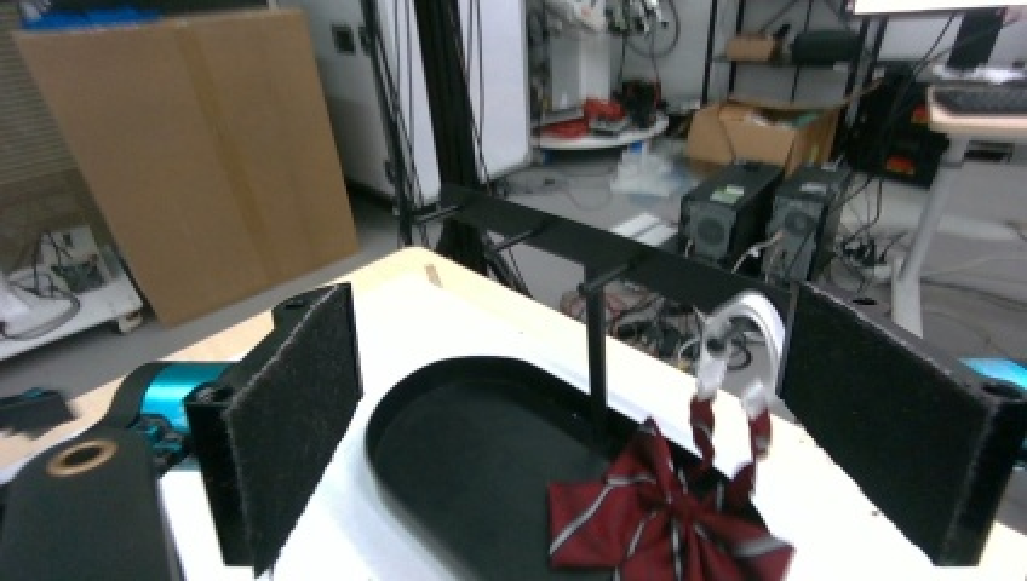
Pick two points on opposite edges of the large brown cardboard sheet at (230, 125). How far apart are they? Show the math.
Physical size ≈ 75.1 cm
Edge pixels: (87, 183), (321, 89)
Size in the image = √((321 - 87)² + (183 - 89)²) = 252 px
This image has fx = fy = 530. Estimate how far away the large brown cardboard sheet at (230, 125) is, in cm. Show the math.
Distance = focal length · physical size / size in the image = 530 · 75.1 / 252 = 157.9 cm
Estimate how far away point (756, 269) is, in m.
1.675
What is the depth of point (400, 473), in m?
0.396
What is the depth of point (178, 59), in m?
1.525
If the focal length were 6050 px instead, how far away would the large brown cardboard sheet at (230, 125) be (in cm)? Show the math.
Distance = focal length · physical size / size in the image = 6050 · 75.1 / 252 = 1803.0 cm
